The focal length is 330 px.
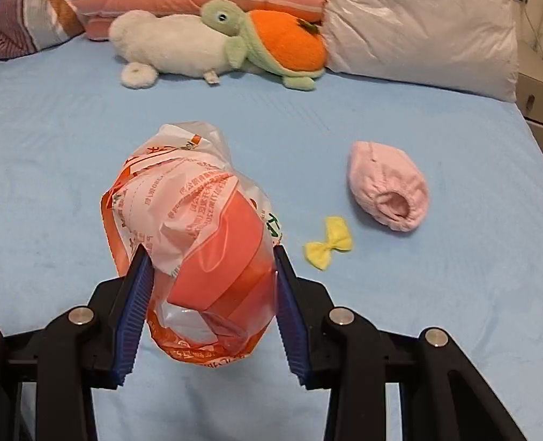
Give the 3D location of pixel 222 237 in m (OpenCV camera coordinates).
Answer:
(-0.015, 0.005, 0.100)

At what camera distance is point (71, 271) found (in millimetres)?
329

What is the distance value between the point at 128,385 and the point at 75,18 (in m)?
0.917

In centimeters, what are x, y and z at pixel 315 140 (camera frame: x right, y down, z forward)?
(6.9, -11.7, 48.3)

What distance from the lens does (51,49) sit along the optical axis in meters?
0.676

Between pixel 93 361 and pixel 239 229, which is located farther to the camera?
pixel 239 229

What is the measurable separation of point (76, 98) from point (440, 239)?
66.3cm

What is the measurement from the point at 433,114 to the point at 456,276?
0.325m

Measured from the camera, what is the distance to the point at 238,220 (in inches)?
4.10

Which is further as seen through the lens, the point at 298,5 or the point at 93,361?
the point at 298,5

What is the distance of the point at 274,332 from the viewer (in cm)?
31.9

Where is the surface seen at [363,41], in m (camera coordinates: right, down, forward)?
(0.183, -0.319, 0.531)

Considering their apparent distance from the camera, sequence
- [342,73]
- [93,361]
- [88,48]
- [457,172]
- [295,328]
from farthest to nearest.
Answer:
[88,48] > [342,73] > [457,172] > [295,328] > [93,361]

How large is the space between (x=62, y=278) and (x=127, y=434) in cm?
19.3

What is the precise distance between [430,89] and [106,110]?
25.16 inches

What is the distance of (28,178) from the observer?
402 mm

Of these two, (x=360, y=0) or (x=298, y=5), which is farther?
(x=298, y=5)

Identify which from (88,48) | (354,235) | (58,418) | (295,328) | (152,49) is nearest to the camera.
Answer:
(58,418)

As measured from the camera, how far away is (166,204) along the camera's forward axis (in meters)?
0.103

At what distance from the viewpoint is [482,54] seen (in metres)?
0.512

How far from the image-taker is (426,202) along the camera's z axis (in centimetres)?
37.2

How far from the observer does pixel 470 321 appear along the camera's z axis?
12.96 inches

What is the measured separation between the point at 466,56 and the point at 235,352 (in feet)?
2.211
